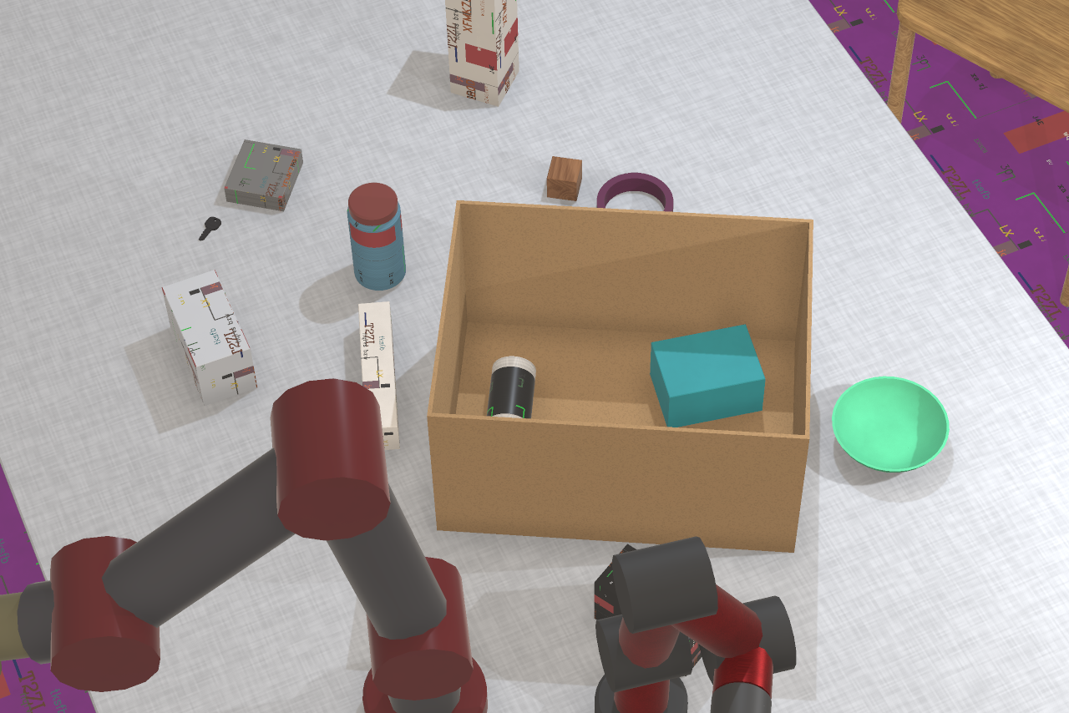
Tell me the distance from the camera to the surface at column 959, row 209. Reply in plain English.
It's 2.93 m away.
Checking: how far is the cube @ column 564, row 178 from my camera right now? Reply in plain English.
About 2.92 m.
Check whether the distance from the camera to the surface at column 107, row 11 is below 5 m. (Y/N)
Y
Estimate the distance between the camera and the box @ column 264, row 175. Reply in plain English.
Estimated at 2.94 m.
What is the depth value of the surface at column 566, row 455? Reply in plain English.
Around 2.51 m.
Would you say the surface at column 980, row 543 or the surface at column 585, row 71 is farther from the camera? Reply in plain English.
I think the surface at column 585, row 71.
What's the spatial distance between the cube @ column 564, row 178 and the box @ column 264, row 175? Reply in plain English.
About 0.37 m, straight-line.
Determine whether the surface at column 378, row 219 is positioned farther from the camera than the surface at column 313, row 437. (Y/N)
Y
